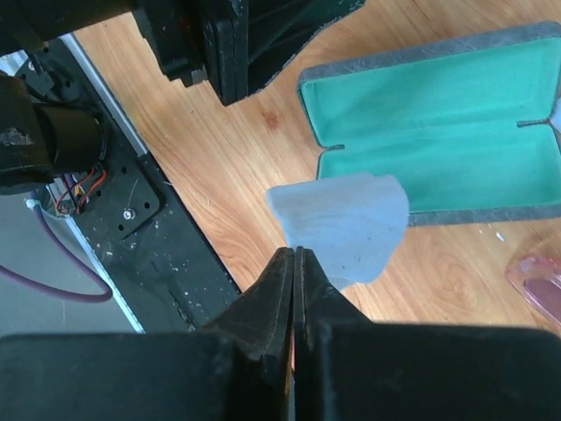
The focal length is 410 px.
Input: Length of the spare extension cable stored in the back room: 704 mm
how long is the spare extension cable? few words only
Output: 704 mm
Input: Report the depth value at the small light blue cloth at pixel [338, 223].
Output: I'd say 17.2 cm.
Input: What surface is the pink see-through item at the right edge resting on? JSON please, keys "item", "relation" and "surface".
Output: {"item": "pink see-through item", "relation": "on", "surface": "table"}
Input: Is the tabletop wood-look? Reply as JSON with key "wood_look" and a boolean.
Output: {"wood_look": true}
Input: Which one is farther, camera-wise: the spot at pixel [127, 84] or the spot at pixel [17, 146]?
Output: the spot at pixel [127, 84]
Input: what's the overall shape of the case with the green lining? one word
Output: Rectangular
